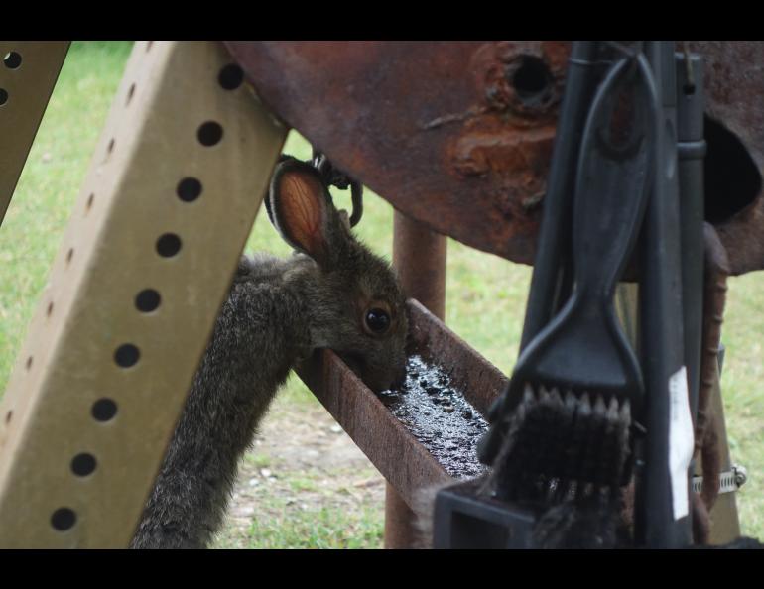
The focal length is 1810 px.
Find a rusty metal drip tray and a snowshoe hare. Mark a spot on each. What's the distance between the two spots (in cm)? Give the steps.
Rusty metal drip tray: at (415, 407), depth ≈ 115.2 cm
Snowshoe hare: at (271, 348), depth ≈ 120.5 cm
Offset across the image ≈ 10.1 cm
Depth offset = 120.5 - 115.2 = 5.3 cm
Distance = √(offset across the image² + depth offset²) = √(10.1² + 5.3²) = 11.4 cm
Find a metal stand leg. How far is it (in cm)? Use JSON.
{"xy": [433, 294], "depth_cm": 131.9}
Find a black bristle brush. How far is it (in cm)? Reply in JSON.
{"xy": [583, 335], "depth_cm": 72.1}
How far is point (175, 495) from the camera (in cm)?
118.8
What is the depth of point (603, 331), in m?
0.719
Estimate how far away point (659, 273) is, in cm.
73.4
